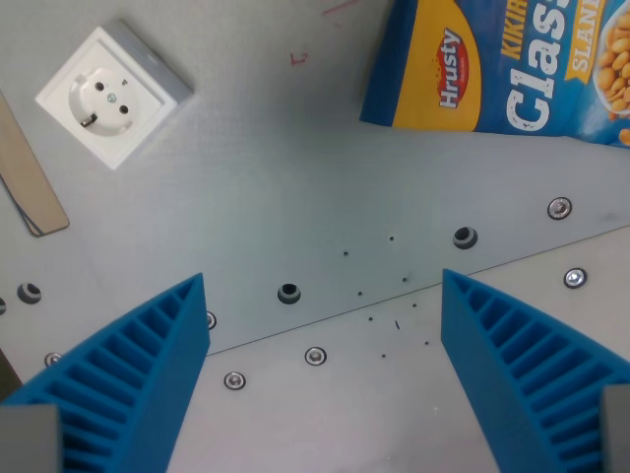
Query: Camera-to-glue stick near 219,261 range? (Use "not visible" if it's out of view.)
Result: not visible
Query: Point to the grey metal table. (Use "not visible" if it's out of view.)
Result: 295,176
Query: The white wall socket — depth? (Use "not visible" if it's out of view.)
Result: 374 millimetres
Query: Depth estimate for the flat wooden stick, please. (Use "not visible" if it's out of view.)
Result: 424 millimetres
Query: Could you estimate how far point 598,236 is from the camera?
Result: 453 millimetres
Query: What depth does the camera see point 411,135 at?
Result: 417 millimetres
